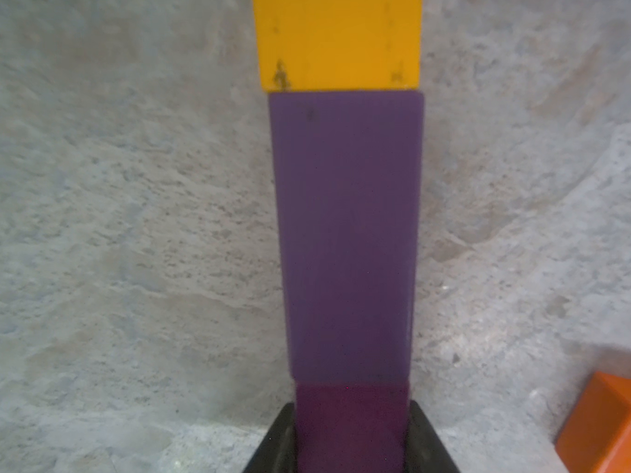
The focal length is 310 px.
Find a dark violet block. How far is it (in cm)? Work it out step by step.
Location: (351, 419)
Endpoints: (297, 441), (404, 441)
Apparent size = 404 - 297 = 107 px
Actual size ~ 2.7 cm
Distance from the camera = focal length * actual size / apparent size = 310 * 2.7 / 107 = 7.8 cm
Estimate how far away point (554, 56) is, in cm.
6.6
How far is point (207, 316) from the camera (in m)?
0.09
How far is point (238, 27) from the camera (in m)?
0.07
